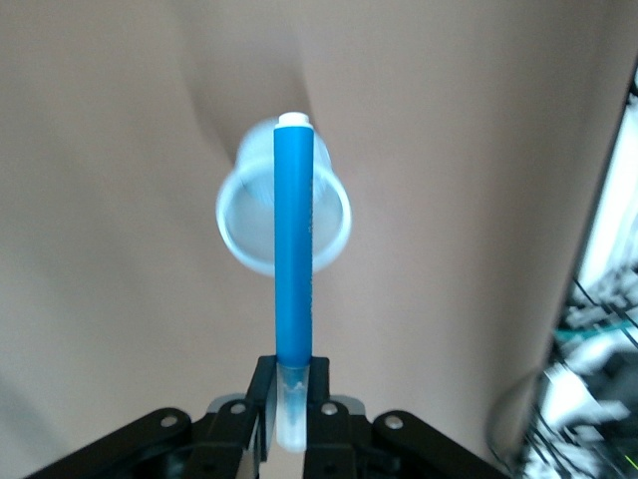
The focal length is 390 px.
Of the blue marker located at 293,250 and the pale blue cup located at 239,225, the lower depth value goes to the blue marker.
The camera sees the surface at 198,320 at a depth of 42.5 centimetres.
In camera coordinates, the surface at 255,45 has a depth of 28.4 centimetres.
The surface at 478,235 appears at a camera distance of 39.5 centimetres.
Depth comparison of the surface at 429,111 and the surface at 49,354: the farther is the surface at 49,354.
